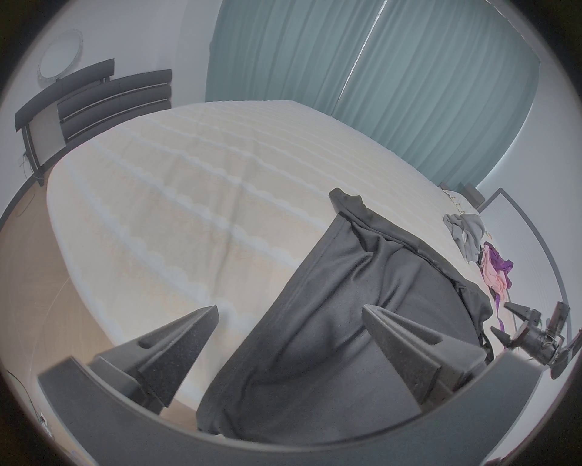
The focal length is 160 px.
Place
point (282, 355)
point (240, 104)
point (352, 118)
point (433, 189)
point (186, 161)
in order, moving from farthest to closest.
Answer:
point (352, 118) > point (433, 189) > point (240, 104) > point (186, 161) > point (282, 355)

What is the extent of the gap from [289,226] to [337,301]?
10.5cm

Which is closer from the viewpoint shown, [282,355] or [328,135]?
[282,355]

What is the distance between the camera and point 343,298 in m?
0.155

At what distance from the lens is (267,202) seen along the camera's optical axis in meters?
0.210

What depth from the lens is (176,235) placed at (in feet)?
0.467

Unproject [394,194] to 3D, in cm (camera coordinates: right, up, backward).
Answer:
(29.9, 11.2, -39.5)

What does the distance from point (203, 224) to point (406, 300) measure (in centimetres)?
27.4

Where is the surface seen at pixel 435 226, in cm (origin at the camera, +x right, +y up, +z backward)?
(45.9, 2.0, -38.7)

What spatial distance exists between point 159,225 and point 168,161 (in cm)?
13.4

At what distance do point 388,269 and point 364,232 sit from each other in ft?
0.207

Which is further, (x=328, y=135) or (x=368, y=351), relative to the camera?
(x=328, y=135)

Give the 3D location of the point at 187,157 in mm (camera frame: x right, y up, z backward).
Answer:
(-172, 124, -217)

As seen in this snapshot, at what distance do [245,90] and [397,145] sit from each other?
1.680m

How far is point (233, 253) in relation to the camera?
153 millimetres

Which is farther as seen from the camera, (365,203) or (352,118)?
(352,118)

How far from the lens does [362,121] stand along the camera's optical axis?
117.1 cm

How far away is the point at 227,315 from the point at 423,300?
269 mm

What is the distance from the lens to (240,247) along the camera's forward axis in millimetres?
160

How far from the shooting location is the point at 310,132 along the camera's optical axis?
48.7 cm

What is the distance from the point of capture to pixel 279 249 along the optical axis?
0.565 feet

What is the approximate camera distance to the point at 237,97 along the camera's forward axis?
1.395 meters

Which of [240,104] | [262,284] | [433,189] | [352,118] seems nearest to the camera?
[262,284]
